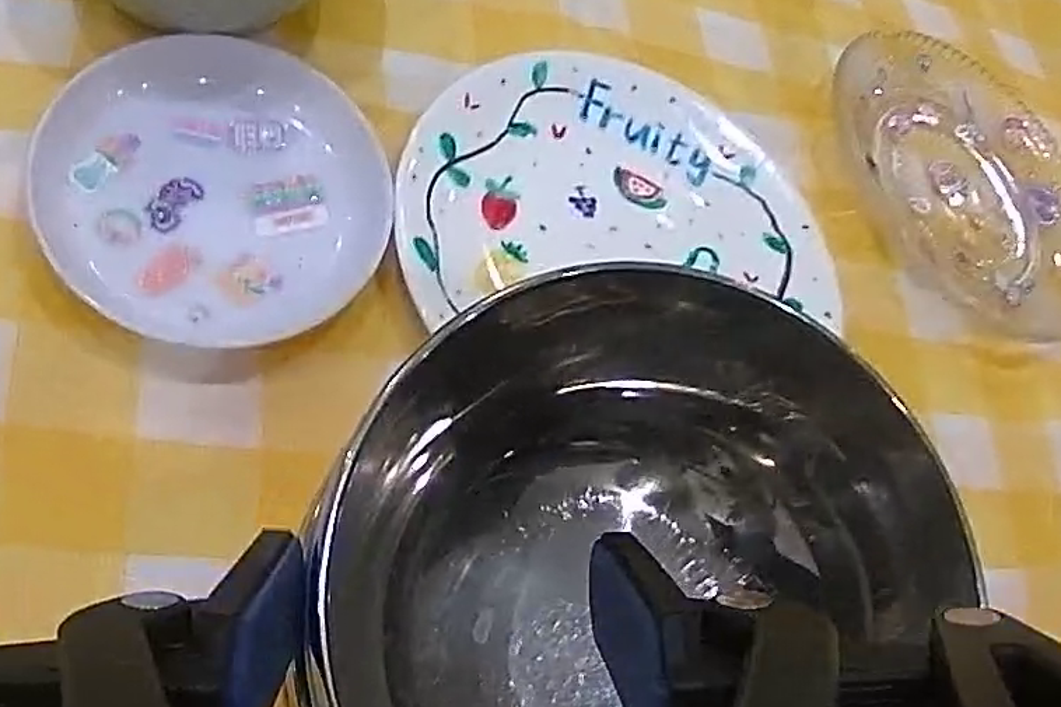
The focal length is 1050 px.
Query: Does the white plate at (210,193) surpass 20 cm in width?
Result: no
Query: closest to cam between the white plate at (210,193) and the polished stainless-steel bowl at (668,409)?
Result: the polished stainless-steel bowl
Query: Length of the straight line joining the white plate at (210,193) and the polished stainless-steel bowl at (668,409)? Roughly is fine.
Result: 14 cm
